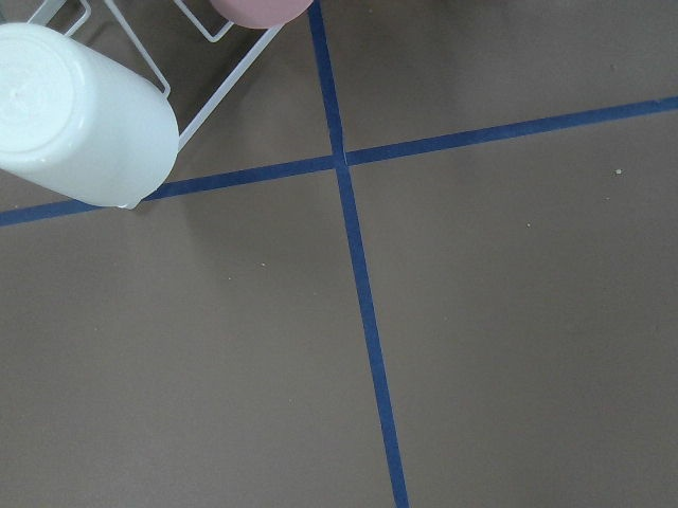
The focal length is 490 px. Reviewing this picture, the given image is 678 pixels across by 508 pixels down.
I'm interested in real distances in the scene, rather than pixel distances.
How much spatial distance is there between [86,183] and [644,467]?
0.413 m

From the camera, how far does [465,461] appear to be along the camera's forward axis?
0.359 meters

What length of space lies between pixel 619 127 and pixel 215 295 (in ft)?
1.033

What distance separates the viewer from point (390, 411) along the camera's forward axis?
1.169 ft

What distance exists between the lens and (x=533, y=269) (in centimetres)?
35.6

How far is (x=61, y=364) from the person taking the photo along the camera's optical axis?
349 millimetres

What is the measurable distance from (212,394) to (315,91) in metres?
0.228

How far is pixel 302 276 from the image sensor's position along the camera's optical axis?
0.352m

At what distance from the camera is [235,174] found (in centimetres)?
34.9

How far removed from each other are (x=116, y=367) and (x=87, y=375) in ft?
0.069

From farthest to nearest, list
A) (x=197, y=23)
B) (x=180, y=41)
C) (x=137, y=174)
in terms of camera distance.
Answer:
(x=180, y=41) → (x=197, y=23) → (x=137, y=174)

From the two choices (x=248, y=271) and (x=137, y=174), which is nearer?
(x=137, y=174)

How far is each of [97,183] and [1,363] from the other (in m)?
0.209

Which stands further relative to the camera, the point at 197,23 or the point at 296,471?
the point at 296,471

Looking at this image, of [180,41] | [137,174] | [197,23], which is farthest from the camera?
[180,41]

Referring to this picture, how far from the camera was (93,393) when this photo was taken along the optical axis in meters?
0.350

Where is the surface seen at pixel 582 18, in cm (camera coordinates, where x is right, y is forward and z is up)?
(17.4, 35.3, 17.2)

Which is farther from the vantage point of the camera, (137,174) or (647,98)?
(647,98)

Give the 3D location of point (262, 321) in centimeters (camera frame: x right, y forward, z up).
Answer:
(-5.5, 35.2, -4.6)

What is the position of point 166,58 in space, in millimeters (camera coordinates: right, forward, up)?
(-121, 345, 139)

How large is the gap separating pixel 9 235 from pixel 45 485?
18.0 cm

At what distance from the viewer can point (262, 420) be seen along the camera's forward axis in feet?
1.161

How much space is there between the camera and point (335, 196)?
35.1cm
